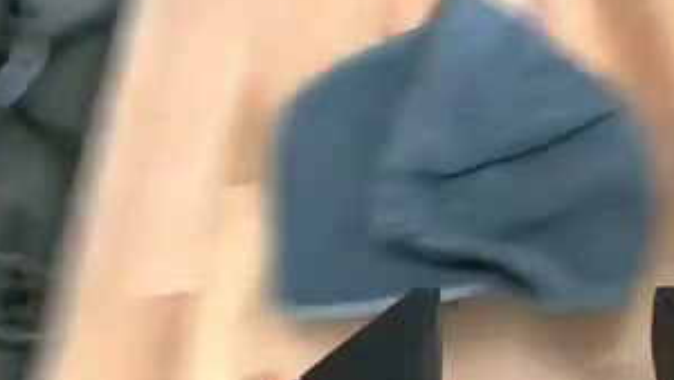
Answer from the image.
Estimate the distance that separates the surface at (385,10) and the surface at (562,77).
[A] 7.7 cm
[B] 16.3 cm
Answer: [B] 16.3 cm
Check which of the surface at (385,10) and the grey cap located at (459,183) is farther from the camera.
[A] the surface at (385,10)
[B] the grey cap located at (459,183)
Answer: [A] the surface at (385,10)
Is the surface at (583,7) more distant from the camera than 80 cm?
[A] No
[B] Yes
Answer: [A] No
Estimate the camera's range to the surface at (475,342).
[A] 22.0 cm
[B] 37.7 cm
[C] 12.8 cm
Answer: [B] 37.7 cm
